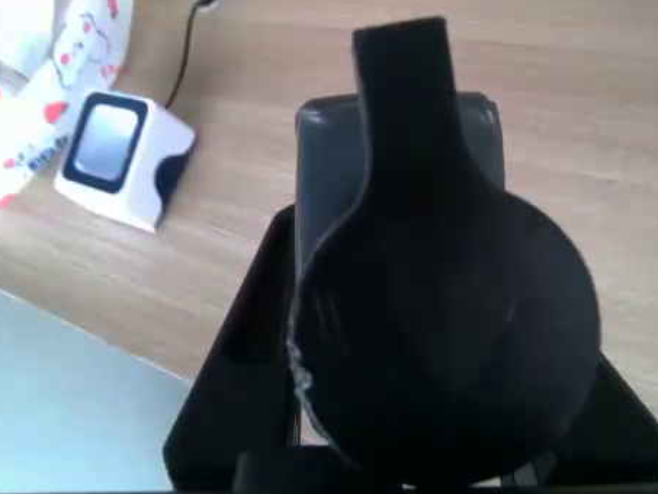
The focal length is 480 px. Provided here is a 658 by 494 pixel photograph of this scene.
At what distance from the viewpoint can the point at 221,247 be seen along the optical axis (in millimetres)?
387

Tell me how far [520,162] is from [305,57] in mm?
218

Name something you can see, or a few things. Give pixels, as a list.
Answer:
- pack (317,157)

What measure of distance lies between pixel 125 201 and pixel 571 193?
0.342 meters

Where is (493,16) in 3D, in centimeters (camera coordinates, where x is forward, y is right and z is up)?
(41.4, 14.7, 20.6)

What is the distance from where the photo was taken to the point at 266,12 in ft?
1.533

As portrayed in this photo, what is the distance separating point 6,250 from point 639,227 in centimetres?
52.3

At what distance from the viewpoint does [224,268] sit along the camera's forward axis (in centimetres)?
38.0

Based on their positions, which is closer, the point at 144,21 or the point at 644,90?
the point at 644,90

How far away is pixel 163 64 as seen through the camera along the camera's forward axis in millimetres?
468

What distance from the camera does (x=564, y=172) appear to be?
352mm

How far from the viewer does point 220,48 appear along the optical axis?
1.516 ft

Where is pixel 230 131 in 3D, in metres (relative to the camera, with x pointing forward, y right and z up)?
(0.425, -0.089, 0.104)

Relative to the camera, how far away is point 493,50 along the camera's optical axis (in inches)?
15.79

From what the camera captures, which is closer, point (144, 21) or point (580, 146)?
point (580, 146)

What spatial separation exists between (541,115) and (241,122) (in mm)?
255

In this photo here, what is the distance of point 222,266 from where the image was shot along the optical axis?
15.01 inches
